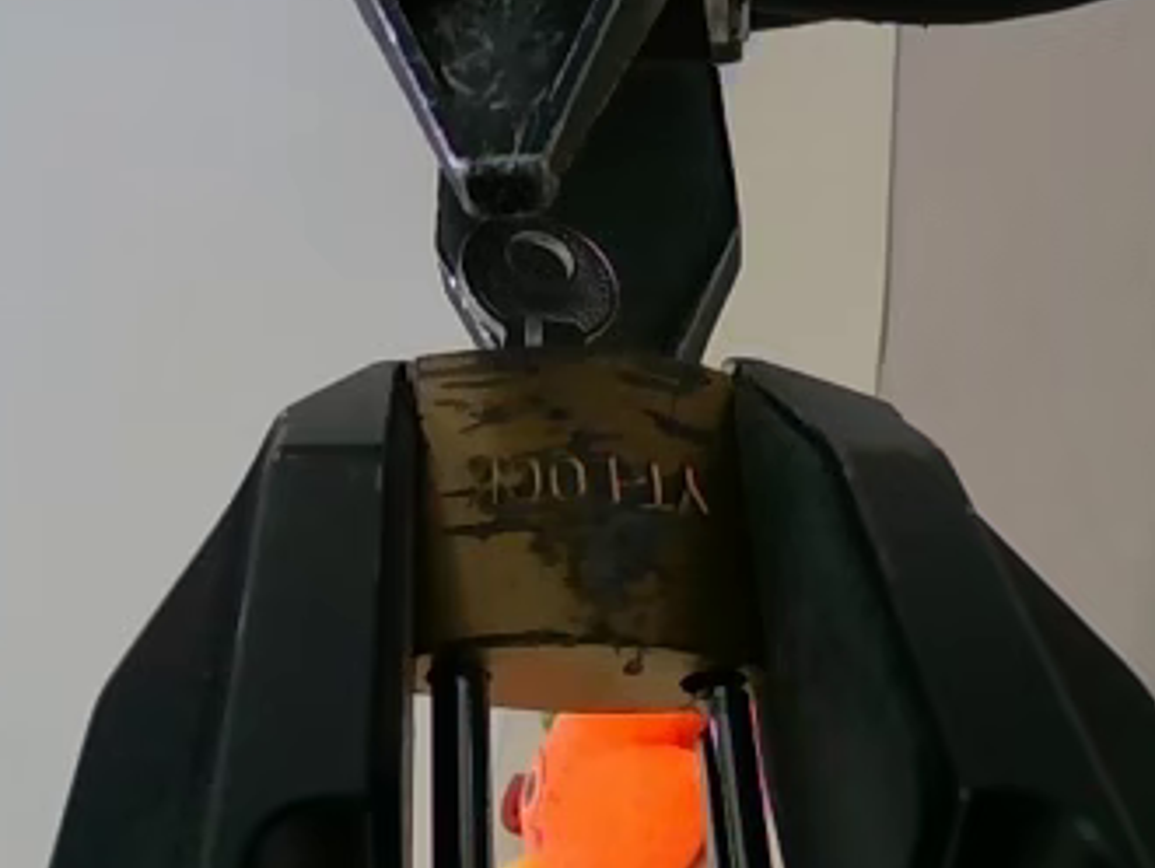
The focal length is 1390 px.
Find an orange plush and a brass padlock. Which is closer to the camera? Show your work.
Orange plush: at (614, 792), depth ~ 44.5 cm
Brass padlock: at (582, 547), depth ~ 9.1 cm
Depths: 9.1 < 44.5
Closer: brass padlock
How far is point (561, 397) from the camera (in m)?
0.10
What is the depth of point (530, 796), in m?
0.49
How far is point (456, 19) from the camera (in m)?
0.09
